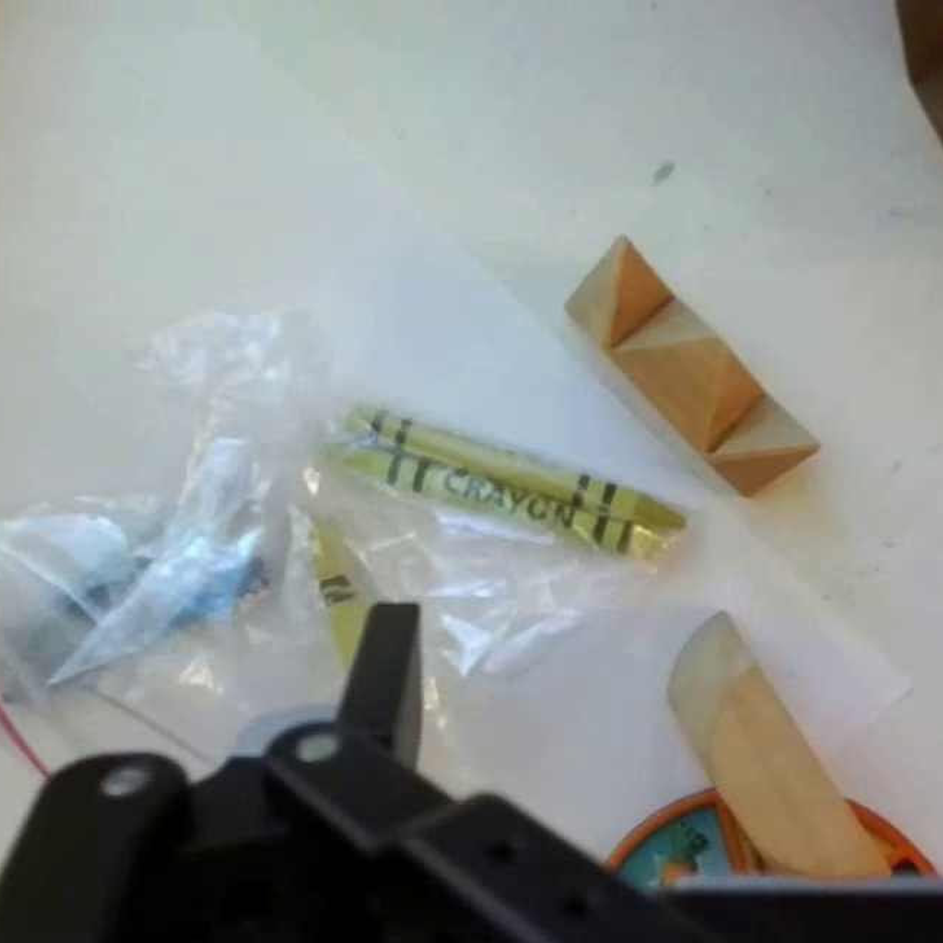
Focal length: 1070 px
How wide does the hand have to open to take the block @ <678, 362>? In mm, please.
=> 20
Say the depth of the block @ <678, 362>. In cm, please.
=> 24
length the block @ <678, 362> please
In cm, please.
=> 3
